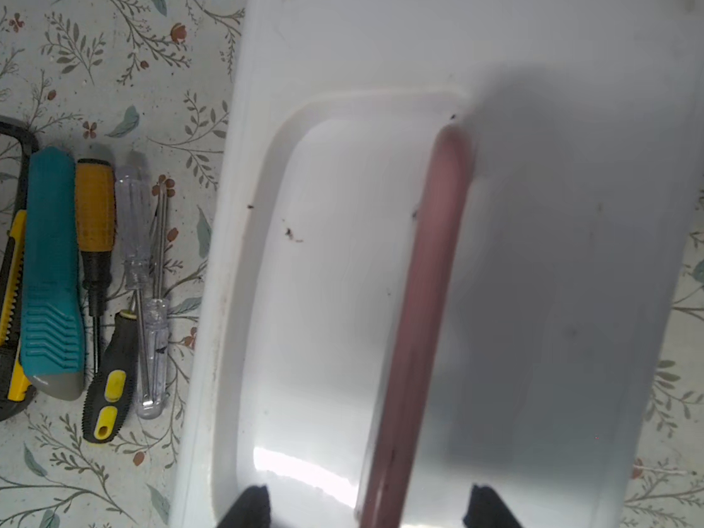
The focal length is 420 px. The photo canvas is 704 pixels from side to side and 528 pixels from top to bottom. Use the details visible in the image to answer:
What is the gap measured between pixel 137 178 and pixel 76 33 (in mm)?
110

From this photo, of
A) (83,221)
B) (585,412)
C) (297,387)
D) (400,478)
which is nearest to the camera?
(400,478)

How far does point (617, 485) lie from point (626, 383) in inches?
1.05

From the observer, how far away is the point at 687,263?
21.5 cm

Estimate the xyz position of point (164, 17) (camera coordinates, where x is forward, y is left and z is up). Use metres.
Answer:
(0.284, 0.121, 0.151)

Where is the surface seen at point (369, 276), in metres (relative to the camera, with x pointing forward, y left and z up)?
(0.127, -0.005, -0.004)

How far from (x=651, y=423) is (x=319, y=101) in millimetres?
233

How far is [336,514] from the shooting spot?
138mm

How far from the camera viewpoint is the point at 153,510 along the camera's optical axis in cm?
30.0

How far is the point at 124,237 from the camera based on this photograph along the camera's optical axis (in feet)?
0.972

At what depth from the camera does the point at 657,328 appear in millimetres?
108

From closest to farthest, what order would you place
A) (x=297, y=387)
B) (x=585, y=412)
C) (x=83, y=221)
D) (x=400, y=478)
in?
1. (x=400, y=478)
2. (x=585, y=412)
3. (x=297, y=387)
4. (x=83, y=221)

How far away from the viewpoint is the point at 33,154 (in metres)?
0.292

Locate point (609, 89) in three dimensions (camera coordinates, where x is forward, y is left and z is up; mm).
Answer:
(108, -68, 43)

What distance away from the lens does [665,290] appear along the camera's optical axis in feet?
0.351

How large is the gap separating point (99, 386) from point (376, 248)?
9.50 inches

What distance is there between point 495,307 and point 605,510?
2.36 inches

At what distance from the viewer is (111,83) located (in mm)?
296

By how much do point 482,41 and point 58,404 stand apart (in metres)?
0.354

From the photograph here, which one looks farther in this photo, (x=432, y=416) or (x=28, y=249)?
(x=28, y=249)

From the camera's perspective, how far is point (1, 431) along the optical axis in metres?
0.330

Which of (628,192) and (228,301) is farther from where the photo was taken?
(228,301)

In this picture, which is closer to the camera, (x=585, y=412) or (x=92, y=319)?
(x=585, y=412)
